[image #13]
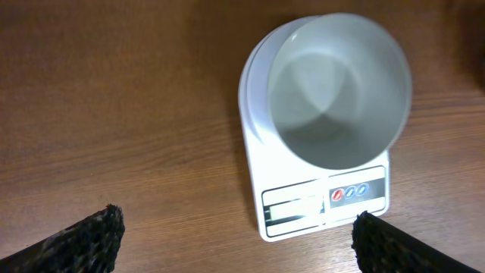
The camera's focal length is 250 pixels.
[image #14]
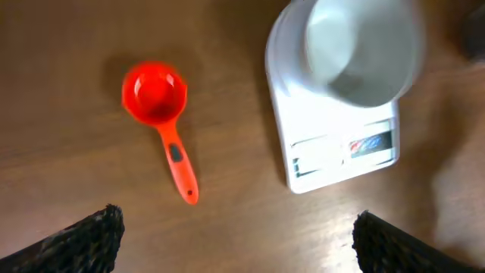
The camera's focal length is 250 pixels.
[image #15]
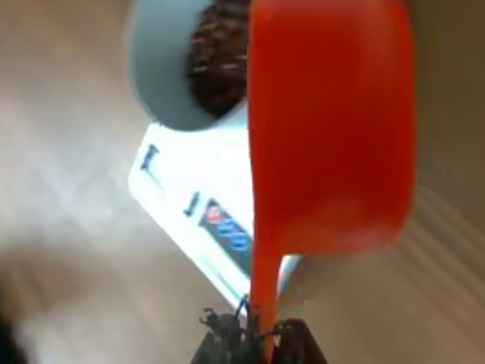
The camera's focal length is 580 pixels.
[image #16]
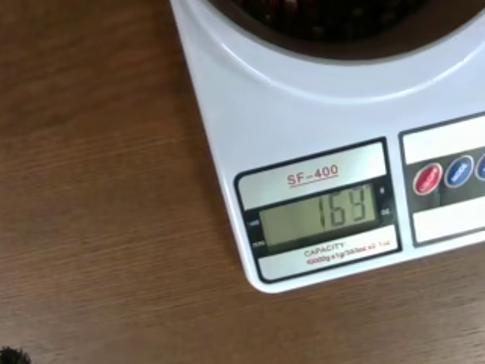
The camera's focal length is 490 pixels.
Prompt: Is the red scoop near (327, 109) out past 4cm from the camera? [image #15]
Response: Yes.

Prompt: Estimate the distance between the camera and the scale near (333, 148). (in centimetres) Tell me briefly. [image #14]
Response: Its depth is about 29.7cm.

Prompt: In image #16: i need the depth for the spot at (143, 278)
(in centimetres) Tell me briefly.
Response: Maybe 24.5cm.

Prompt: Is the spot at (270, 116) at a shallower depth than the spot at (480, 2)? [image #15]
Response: Yes.

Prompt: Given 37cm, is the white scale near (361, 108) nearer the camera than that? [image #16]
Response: Yes.

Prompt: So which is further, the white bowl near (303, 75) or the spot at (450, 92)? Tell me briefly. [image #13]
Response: My answer is the spot at (450, 92).

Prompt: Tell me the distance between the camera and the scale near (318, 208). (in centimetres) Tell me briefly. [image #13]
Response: That's 26.7cm.

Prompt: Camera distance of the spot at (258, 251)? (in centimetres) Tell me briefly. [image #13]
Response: I'd estimate 28.0cm.

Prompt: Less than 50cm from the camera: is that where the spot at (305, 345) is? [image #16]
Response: Yes.

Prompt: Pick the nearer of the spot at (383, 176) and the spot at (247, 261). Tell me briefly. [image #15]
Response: The spot at (383, 176) is in front.

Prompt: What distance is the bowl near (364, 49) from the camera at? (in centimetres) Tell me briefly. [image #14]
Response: I'd say 27.4cm.

